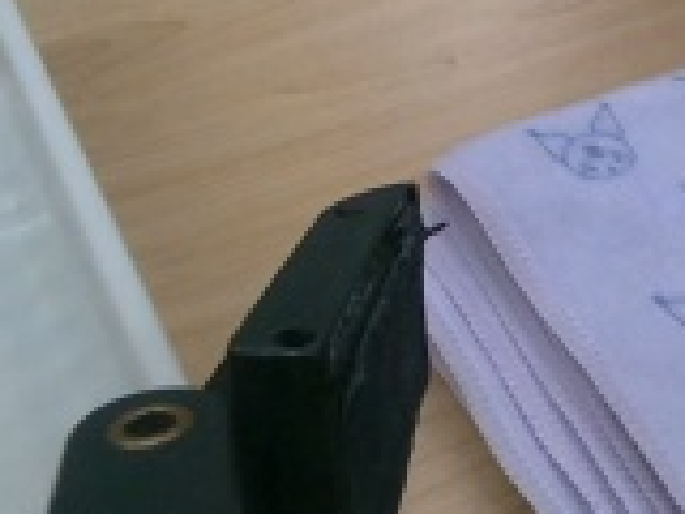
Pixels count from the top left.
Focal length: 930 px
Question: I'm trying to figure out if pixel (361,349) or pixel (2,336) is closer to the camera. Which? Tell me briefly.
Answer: I'd say pixel (361,349).

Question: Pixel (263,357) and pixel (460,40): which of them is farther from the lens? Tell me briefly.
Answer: Pixel (460,40) is more distant.

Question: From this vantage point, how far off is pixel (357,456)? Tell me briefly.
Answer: It's about 0.077 metres away.

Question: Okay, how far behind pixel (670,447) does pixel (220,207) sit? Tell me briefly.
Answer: Roughly 0.093 metres farther from the camera.

